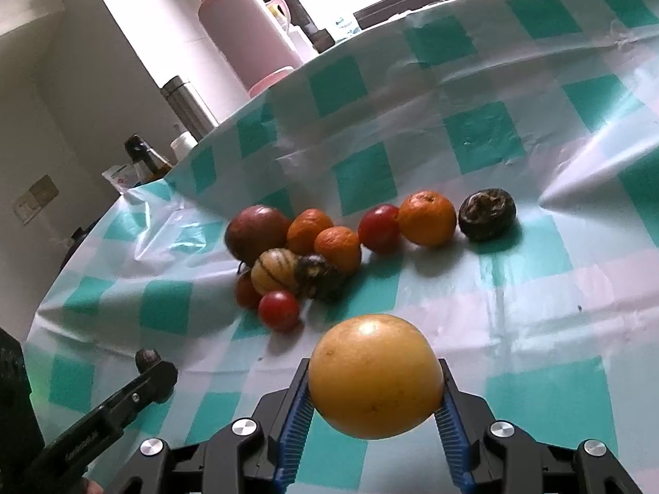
<question>what depth is the pink jug at 260,52 at</question>
<answer>432 millimetres</answer>
<question>Judging by the image, how wide do you think the yellow-orange round fruit at 375,374 is?</question>
<answer>42 millimetres</answer>
